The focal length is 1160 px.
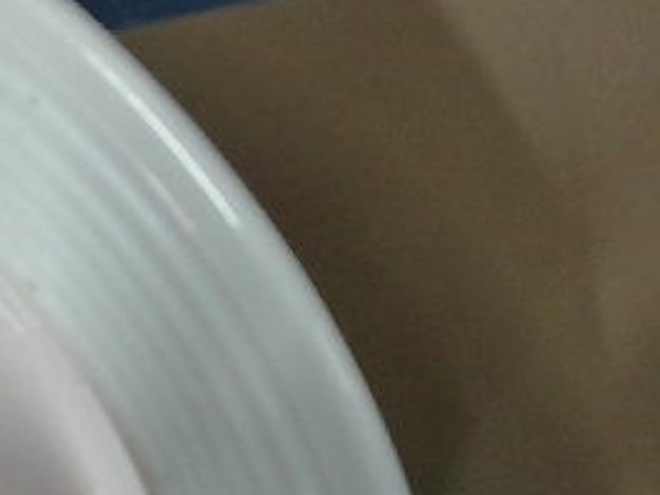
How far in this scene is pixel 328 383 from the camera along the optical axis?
0.112 meters

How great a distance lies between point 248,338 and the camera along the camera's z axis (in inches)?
4.41

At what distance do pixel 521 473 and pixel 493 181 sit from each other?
0.039m

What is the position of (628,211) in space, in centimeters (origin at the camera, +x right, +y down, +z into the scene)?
(3.4, -0.4, 13.6)

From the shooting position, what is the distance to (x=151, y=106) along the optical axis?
0.350ft

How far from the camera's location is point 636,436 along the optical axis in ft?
0.478

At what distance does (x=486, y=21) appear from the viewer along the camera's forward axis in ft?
0.430

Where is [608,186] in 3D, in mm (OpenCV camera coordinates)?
(31, -7, 135)

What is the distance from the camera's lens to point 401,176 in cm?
13.9

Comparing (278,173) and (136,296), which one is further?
(278,173)

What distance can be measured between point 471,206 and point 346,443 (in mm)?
38

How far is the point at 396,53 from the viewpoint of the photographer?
0.134 metres

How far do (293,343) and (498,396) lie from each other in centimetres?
4.5

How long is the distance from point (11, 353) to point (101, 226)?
35 mm

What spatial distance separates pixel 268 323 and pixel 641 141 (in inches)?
1.95

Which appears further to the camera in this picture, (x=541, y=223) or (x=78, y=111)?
(x=541, y=223)

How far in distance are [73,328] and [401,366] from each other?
0.045m

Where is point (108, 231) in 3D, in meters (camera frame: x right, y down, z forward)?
(-0.022, -0.002, 0.113)

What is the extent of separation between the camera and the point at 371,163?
13.9 centimetres

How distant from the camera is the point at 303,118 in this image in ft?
0.456
